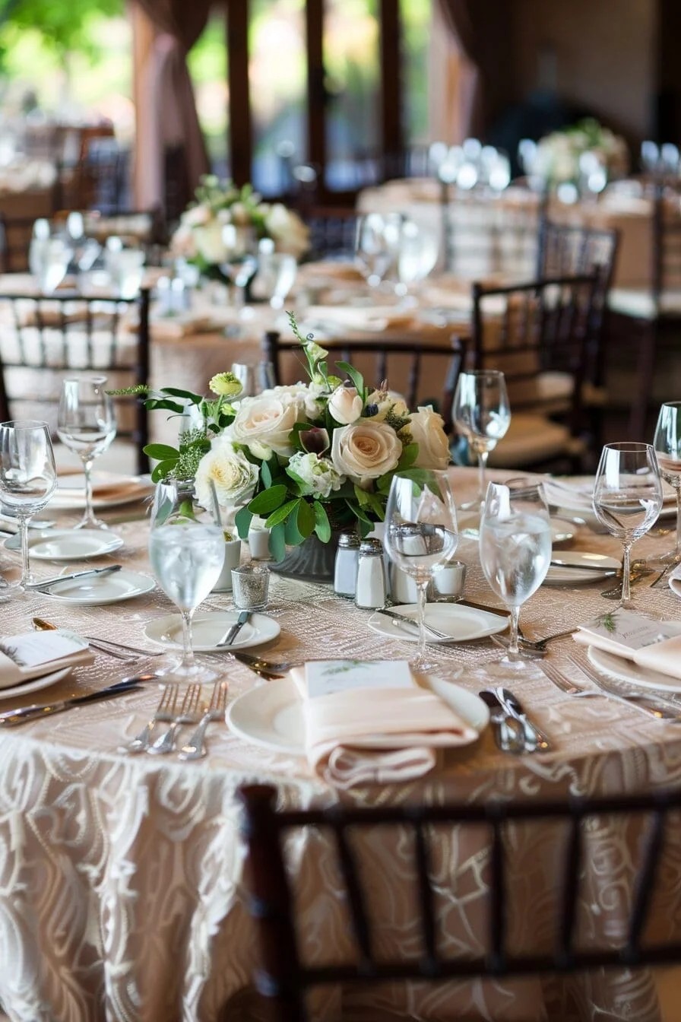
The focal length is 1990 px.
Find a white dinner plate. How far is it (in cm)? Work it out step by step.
Position in the image: (287, 715)
Opposite edges: (226, 718), (483, 703)
Apparent span = sqrt((483 - 226)^2 + (718 - 703)^2) = 257 px
True span ≈ 25.9 cm
Distance from the camera = focal length * true span / apparent span = 1990 * 25.9 / 257 = 200.5 cm
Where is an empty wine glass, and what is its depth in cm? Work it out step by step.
Position in the image: (421, 537)
Opposite edges: (421, 474), (421, 671)
Apparent span = 671 - 474 = 197 px
True span ≈ 21.0 cm
Distance from the camera = focal length * true span / apparent span = 1990 * 21.0 / 197 = 212.1 cm
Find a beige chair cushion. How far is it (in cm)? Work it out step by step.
Position in the image: (533, 442)
Opposite edges: (492, 451), (580, 440)
Apparent span = sqrt((580 - 492)^2 + (451 - 440)^2) = 89 px
True span ≈ 19.5 cm
Distance from the camera = focal length * true span / apparent span = 1990 * 19.5 / 89 = 436.0 cm
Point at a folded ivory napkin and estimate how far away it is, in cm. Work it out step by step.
Position in the image: (372, 722)
Opposite edges: (303, 703), (473, 740)
Apparent span = sqrt((473 - 303)^2 + (740 - 703)^2) = 174 px
True span ≈ 16.8 cm
Distance from the camera = focal length * true span / apparent span = 1990 * 16.8 / 174 = 192.1 cm
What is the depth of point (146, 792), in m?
1.905
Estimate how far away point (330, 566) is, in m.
2.439
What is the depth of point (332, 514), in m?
2.388
